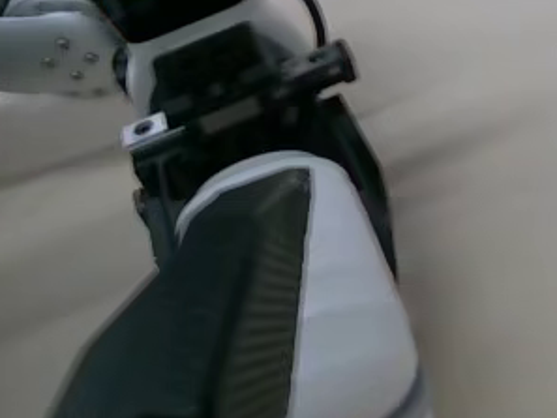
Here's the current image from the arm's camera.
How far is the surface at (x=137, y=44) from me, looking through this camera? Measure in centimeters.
The camera is 23 cm from the surface at (x=137, y=44).
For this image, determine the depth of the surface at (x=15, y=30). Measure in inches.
Close to 12 in.
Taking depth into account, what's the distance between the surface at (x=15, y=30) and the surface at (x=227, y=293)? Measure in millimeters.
That's roughly 266 mm.
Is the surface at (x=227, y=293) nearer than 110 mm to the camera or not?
yes
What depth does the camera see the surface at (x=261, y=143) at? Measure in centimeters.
The surface at (x=261, y=143) sits about 23 cm away.
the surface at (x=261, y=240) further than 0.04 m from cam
yes
